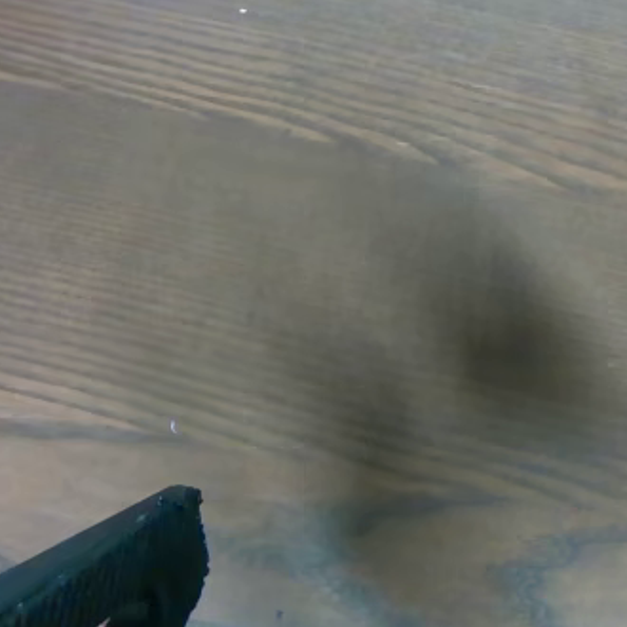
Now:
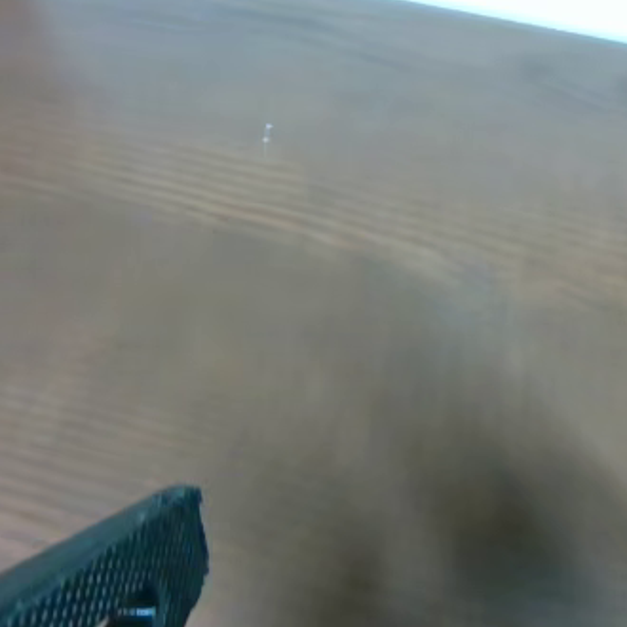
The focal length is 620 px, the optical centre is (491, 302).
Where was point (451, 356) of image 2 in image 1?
[428, 243]
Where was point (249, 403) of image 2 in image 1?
[254, 290]
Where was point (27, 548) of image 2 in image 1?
[91, 412]
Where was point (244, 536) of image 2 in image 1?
[262, 400]
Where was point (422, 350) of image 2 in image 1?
[402, 238]
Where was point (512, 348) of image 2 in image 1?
[482, 235]
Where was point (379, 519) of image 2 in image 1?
[370, 385]
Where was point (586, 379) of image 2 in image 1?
[546, 262]
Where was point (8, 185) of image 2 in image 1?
out of view
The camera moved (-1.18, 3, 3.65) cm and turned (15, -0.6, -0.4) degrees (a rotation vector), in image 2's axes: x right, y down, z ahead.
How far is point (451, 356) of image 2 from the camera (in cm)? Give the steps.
Match in image 1: (428, 243)
Lens distortion: small
Corrected for the turn = (428, 243) rotated by (-15, 0.6, 0.4) degrees = (434, 406)
Parallax in y = 406 - 356 = 50 px
Pixels from centre = 406 - 302 = 104 px
Depth = (focal length × move down - pixels from centre × move ahead) / parallax = (620 × 3 - 104 × 3.65) / 50 = (1860 - 379.6) / 50 = 1480.4 / 50 = 29.6 cm
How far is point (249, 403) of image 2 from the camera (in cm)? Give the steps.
Match in image 1: (254, 290)
Lens distortion: small
Corrected for the turn = (254, 290) rotated by (-15, 0.6, 0.4) degrees = (254, 453)
Parallax in y = 453 - 403 = 50 px
Pixels from centre = 453 - 302 = 151 px
Depth = (focal length × move down - pixels from centre × move ahead) / parallax = (620 × 3 - 151 × 3.65) / 50 = (1860 - 551.15) / 50 = 1308.85 / 50 = 26.2 cm
